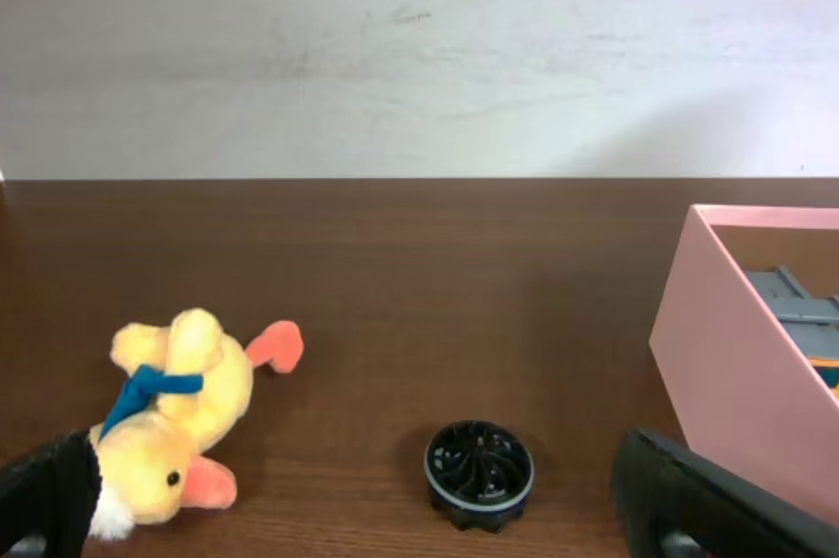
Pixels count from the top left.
(1) From the camera's view, to sweep the plush duck away from the gripper, do you sweep to the right?
Solution: No.
(2) Which way should the camera pan to push the plush duck out of the frame as quickly as possible: left or right?
Solution: Right.
